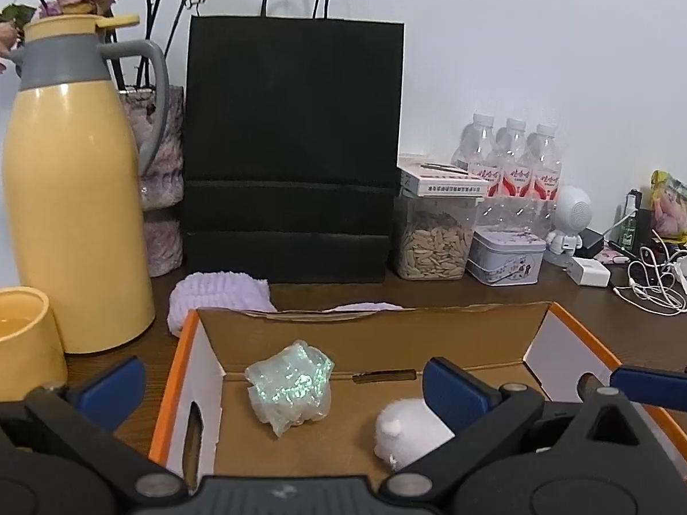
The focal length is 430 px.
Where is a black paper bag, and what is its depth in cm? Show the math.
Position in the image: (292, 104)
Edge pixels: (185, 116), (398, 128)
Size in the image = sqrt((398 - 185)^2 + (128 - 116)^2) = 213 px
Real size ≈ 24.8 cm
Depth = focal length * real size / size in the image = 430 * 24.8 / 213 = 50.1 cm
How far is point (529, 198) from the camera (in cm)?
58.4
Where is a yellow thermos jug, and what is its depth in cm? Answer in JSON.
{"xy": [72, 161], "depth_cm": 31.7}
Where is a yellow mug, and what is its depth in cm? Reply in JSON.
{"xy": [8, 356], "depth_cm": 26.7}
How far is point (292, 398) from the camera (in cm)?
27.6
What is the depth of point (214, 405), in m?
0.302
